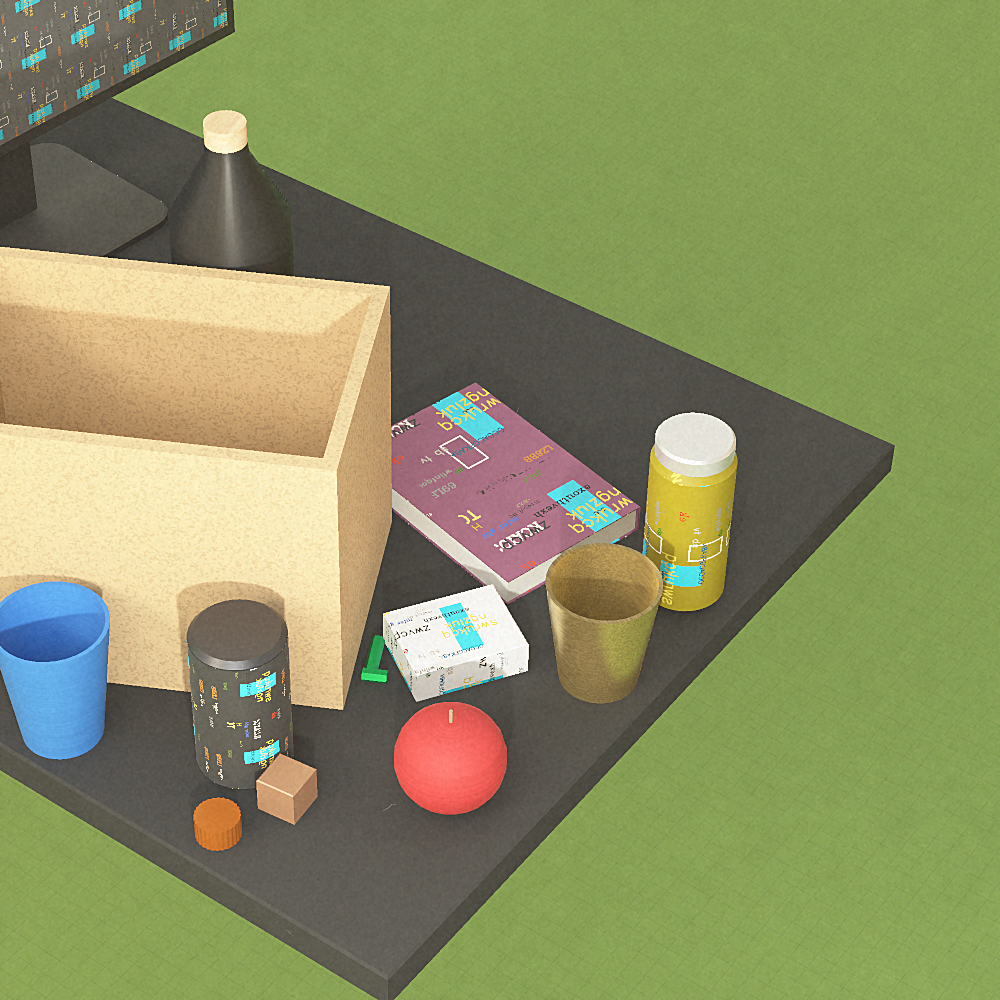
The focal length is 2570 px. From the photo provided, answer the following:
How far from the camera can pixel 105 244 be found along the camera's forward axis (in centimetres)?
218.1

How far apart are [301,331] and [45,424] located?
0.227 metres

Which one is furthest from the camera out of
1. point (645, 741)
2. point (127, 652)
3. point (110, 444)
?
point (645, 741)

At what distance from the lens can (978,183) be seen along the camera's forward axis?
11.805 feet

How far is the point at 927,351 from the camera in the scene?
3.309 meters

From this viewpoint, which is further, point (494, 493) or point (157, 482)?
point (494, 493)

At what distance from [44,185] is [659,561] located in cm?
72.5

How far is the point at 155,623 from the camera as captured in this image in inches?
69.33

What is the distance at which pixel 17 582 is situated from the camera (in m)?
1.753

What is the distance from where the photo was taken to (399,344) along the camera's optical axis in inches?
82.77

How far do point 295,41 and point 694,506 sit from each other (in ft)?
7.226

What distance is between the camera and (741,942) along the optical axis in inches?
101.51

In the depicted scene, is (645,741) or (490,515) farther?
(645,741)

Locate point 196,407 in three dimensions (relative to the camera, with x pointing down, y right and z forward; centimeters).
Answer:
(-6.8, -22.2, 187.9)

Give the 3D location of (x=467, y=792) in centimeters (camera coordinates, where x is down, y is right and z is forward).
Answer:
(19.1, -2.1, 168.2)

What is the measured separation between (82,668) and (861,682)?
1.352m

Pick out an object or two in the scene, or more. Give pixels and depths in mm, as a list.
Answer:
- box (455, 642): 1805 mm

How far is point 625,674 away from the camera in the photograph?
5.851ft
